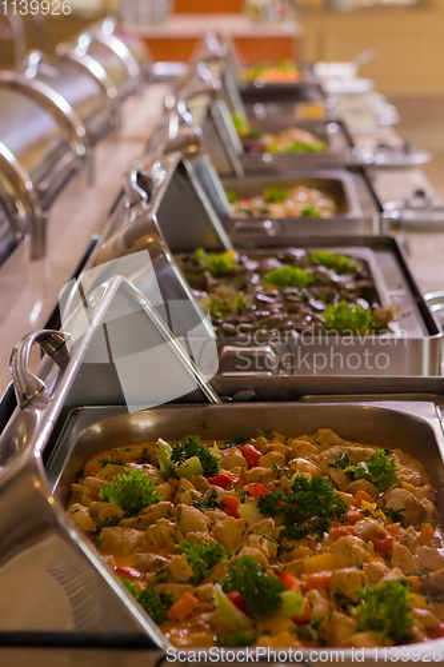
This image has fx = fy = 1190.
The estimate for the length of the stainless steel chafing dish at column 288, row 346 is 0.59 m.
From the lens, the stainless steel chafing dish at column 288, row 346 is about 1.95 m away.
